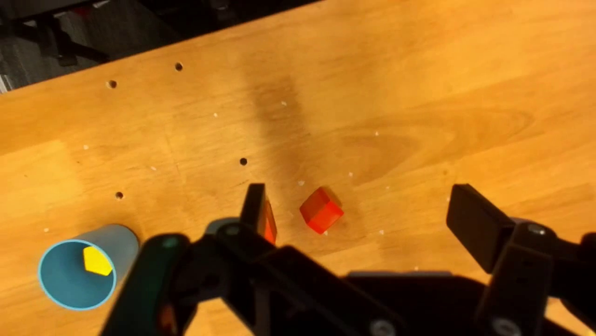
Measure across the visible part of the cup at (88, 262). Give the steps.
True size: about 7.9 cm
Edges: (79, 235), (103, 303)
Apparent size = sqrt((103 - 79)^2 + (303 - 235)^2) = 72 px
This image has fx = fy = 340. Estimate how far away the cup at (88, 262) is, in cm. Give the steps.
Distance from the camera = focal length * true size / apparent size = 340 * 7.9 / 72 = 37.3 cm
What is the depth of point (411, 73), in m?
0.418
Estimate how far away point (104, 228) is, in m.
0.418
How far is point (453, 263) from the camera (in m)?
0.458
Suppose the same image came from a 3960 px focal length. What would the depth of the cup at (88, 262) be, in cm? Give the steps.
Distance from the camera = focal length * true size / apparent size = 3960 * 7.9 / 72 = 434.5 cm
